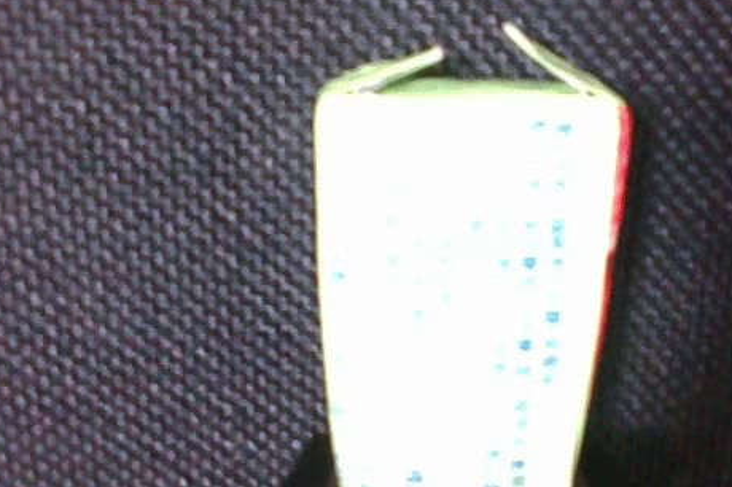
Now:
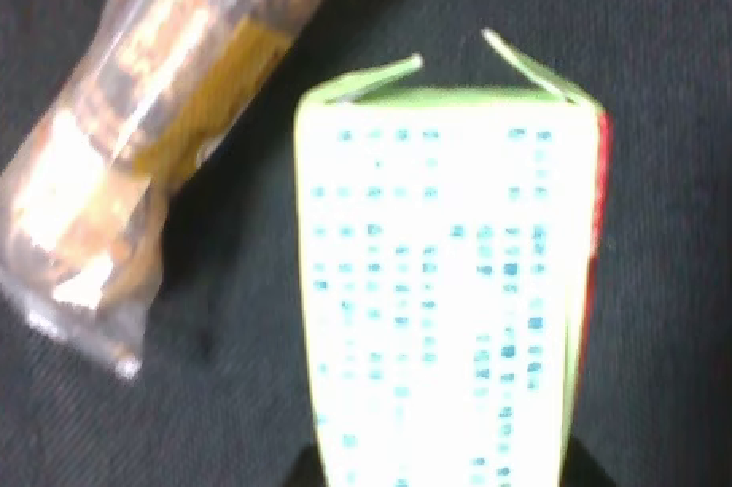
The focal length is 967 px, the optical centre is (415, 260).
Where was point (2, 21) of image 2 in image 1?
out of view
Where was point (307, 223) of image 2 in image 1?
moved
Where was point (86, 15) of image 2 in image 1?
out of view
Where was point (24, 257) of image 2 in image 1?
out of view
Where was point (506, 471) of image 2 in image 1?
moved
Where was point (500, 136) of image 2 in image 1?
moved
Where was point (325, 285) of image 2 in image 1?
moved
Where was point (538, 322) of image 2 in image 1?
moved
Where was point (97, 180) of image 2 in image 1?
out of view
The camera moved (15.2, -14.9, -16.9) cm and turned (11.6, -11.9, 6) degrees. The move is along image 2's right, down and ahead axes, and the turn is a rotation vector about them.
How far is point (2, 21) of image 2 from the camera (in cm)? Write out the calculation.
In image 1: out of view, so can't triangulate
Estimated depth ≈ 23.6 cm
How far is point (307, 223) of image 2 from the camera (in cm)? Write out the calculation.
In image 1: it moved, so can't triangulate
Estimated depth ≈ 9.0 cm
